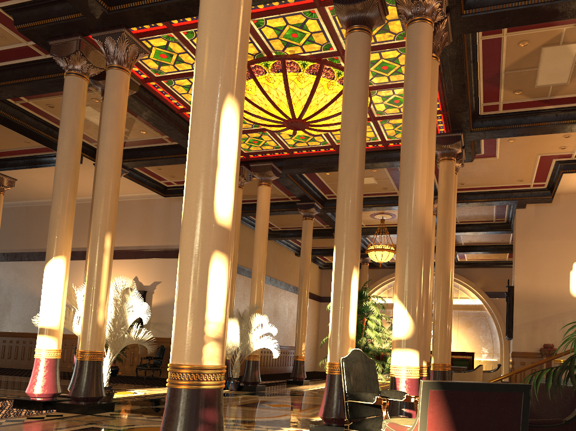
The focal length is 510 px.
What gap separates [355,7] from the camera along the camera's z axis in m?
7.33

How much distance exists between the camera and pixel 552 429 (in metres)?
3.17

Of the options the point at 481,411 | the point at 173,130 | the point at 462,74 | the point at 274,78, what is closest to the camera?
the point at 481,411

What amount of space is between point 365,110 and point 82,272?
48.7 feet

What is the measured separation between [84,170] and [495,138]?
39.5 ft

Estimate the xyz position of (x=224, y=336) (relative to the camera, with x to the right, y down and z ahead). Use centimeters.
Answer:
(-40, 78, 328)

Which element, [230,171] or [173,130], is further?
[173,130]

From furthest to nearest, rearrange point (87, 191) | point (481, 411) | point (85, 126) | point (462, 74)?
point (87, 191), point (85, 126), point (462, 74), point (481, 411)

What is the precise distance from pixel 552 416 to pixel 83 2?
8.19 m

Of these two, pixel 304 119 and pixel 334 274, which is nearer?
pixel 334 274

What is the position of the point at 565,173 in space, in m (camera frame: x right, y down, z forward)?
(7.10, -1.11, 12.97)

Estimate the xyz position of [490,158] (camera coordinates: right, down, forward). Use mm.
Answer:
(5164, -1449, 13160)

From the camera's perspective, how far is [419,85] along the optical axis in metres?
6.77

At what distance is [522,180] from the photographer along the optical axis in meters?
14.4

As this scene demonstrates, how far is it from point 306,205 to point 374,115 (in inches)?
229

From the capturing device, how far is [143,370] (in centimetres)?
1687

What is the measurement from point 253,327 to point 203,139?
9.54 meters

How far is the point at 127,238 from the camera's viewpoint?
18.5 metres

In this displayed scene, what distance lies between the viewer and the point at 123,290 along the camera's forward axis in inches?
361

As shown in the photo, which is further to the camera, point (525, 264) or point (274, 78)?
point (525, 264)

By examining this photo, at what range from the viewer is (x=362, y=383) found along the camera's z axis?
182 inches

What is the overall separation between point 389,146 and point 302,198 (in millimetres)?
4342

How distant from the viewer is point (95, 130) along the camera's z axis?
44.0 ft
